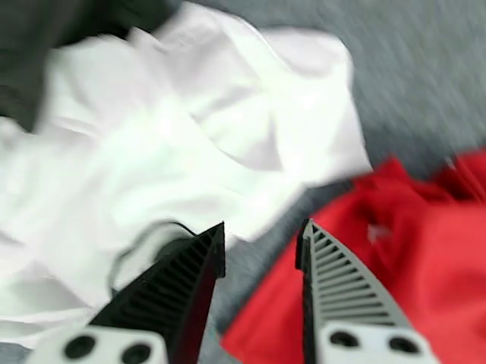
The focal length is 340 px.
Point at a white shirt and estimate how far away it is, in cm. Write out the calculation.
Pixel: (190, 136)
Edge pixels: (95, 37), (191, 230)
Apparent span = √((191 − 95)² + (230 − 37)²) = 216 px
Physical span ≈ 12.6 cm
Depth = focal length × physical span ÷ apparent span = 340 × 12.6 ÷ 216 = 19.8 cm
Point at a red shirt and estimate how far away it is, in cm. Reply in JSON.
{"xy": [425, 250], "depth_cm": 17.7}
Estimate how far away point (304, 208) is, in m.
0.23
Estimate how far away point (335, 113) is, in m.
0.22
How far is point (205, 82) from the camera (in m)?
0.21
